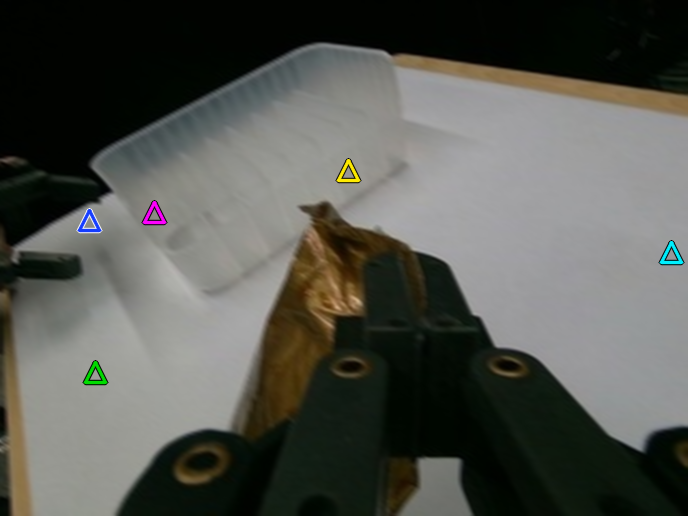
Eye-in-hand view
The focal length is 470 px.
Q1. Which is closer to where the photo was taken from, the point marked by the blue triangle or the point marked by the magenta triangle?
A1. The point marked by the magenta triangle

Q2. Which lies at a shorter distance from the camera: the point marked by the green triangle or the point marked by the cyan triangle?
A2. The point marked by the cyan triangle

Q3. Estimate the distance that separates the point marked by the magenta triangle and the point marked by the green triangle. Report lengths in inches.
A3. 6 in

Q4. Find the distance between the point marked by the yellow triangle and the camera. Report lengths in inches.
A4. 15 in

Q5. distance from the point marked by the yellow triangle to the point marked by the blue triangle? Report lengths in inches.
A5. 12 in

